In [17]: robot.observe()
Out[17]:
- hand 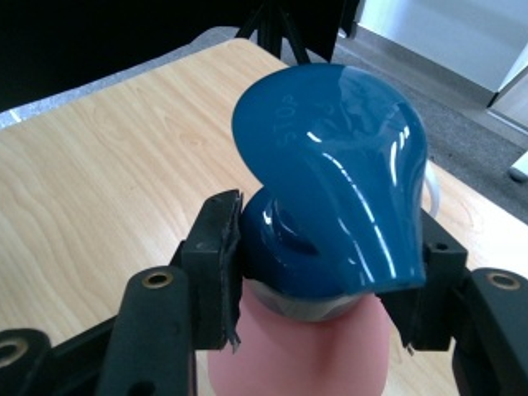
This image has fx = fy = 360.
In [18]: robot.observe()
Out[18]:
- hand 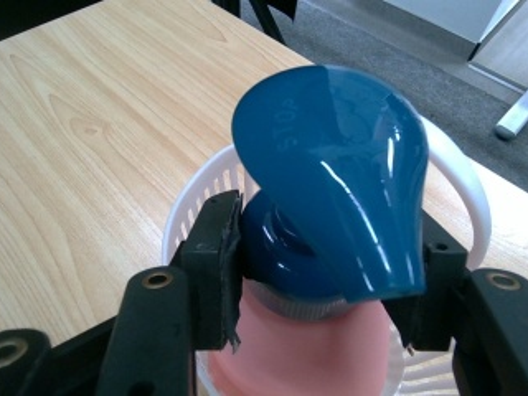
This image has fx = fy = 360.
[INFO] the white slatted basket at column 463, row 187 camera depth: 107 millimetres.
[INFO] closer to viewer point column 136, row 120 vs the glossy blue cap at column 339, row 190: The glossy blue cap at column 339, row 190.
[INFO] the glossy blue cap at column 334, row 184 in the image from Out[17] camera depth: 61 millimetres.
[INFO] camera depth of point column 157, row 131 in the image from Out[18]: 298 millimetres.
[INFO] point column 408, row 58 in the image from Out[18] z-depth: 1364 millimetres.
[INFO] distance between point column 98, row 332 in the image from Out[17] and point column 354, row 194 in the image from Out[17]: 53 millimetres.
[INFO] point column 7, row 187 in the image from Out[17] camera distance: 386 millimetres.
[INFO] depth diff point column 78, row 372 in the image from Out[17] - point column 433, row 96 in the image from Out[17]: -1451 millimetres.
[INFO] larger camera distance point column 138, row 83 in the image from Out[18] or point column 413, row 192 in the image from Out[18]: Point column 138, row 83 in the image from Out[18].
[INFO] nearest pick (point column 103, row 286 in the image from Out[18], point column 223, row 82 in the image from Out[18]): Point column 103, row 286 in the image from Out[18].
